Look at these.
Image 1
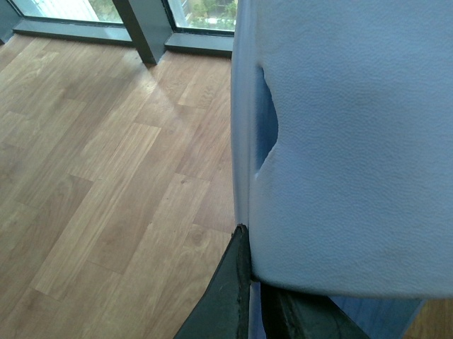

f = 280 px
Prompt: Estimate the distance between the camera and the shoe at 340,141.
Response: About 2.5 inches.

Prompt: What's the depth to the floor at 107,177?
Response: About 32.6 inches.

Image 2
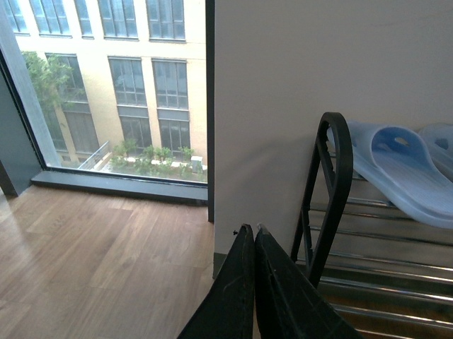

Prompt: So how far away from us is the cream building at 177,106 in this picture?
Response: About 40.0 inches.

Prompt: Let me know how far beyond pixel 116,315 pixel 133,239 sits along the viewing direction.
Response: About 8.8 inches.

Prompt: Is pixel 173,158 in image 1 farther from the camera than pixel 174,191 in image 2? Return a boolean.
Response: False

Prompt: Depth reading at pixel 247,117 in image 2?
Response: About 20.4 inches.

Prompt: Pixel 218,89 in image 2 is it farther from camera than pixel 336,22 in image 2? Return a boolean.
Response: True

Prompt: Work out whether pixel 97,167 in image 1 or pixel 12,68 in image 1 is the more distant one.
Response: Pixel 12,68 in image 1.

